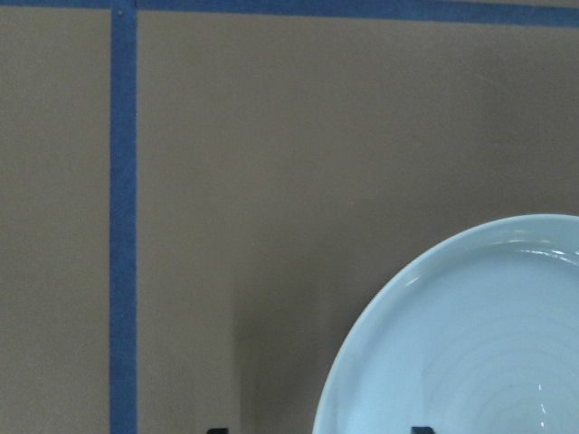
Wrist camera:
### Let me know the depth of the spot at [212, 95]. Report lengths in cm. Tell me briefly.
Estimated at 17.7 cm.

### what depth is the spot at [114, 248] at
Report lengths in cm. Answer in a sentence.
I'd say 16.9 cm.

### Camera distance of the spot at [229, 58]? Report lengths in cm. Answer in a sentence.
I'd estimate 17.8 cm.

### Depth of the spot at [523, 254] from the viewer? Report lengths in cm. Answer in a sentence.
The spot at [523, 254] sits about 18.3 cm away.

### how far away is the spot at [84, 261] from the camera in this shot
Report lengths in cm. Tell me briefly.
Roughly 16.7 cm.

### Report the depth value at the spot at [248, 161]. Report lengths in cm. Answer in a sentence.
It's 17.7 cm away.

### Say the depth of the spot at [257, 288]. Report lengths in cm. Answer in a sentence.
I'd say 17.4 cm.

